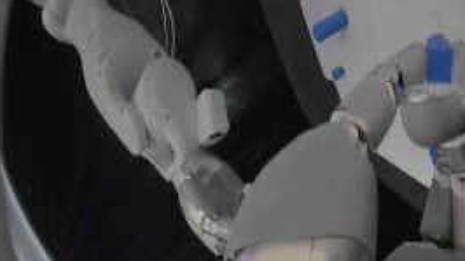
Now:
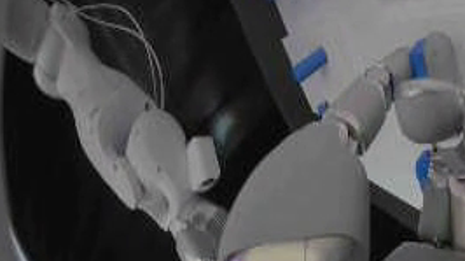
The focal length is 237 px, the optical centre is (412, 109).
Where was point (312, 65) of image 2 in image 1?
[330, 27]
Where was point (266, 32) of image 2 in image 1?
out of view
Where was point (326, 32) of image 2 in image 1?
out of view
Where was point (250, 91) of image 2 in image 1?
[260, 55]
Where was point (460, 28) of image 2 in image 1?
out of view
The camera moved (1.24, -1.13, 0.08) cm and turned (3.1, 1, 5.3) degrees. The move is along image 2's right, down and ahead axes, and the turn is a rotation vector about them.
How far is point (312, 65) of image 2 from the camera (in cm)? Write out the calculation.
Same point in image 1: (330, 27)
Lens distortion: too large to triangulate
Depth ≈ 21.9 cm
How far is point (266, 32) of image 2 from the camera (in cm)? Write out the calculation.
Same point in image 1: out of view, so can't triangulate
Depth ≈ 39.1 cm
